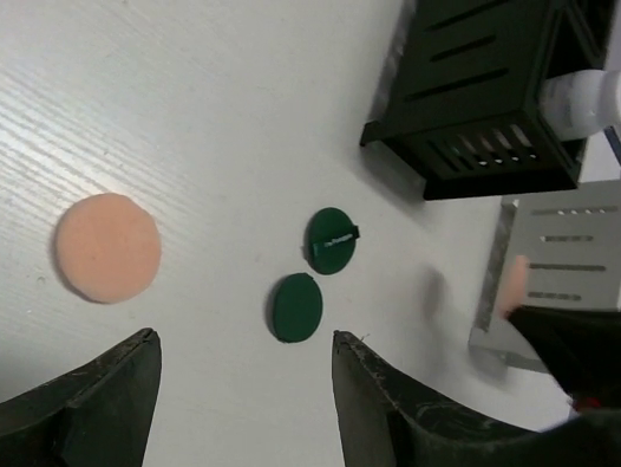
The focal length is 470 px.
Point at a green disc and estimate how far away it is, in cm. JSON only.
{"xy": [298, 298], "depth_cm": 34.6}
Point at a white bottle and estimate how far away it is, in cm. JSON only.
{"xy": [583, 103], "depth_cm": 29.9}
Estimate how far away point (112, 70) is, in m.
0.257
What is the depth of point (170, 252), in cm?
28.7
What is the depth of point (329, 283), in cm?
37.3
